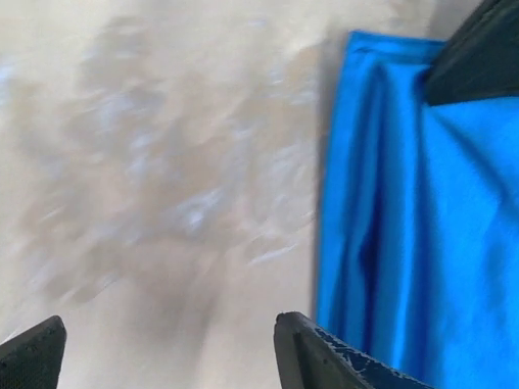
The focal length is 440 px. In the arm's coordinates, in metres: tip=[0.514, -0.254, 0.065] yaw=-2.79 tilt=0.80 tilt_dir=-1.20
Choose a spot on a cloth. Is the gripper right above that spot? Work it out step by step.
Cloth: pixel (471, 280)
Spot straight below the gripper: (183, 303)
Error right in the image ≈ 0.126 m
Error up in the image ≈ 0.011 m
Image right, in the arm's axes = (cos(yaw), sin(yaw)) = (cos(-2.79), sin(-2.79)) = (-0.939, -0.344)
Image up, in the arm's axes = (-sin(yaw), cos(yaw)) = (0.344, -0.939)
Move = error right · image right + error up · image up = 0.126 · (-0.939, -0.344) + 0.011 · (0.344, -0.939) = (-0.115, -0.054) m
New position = tip + move = (0.514, -0.254) + (-0.115, -0.054) = (0.399, -0.308) m
Distance to move = √((-0.115)² + (-0.054)²) = 0.127 m
Lined up (within 0.02 m)? 0.127 ≥ 0.02, so no
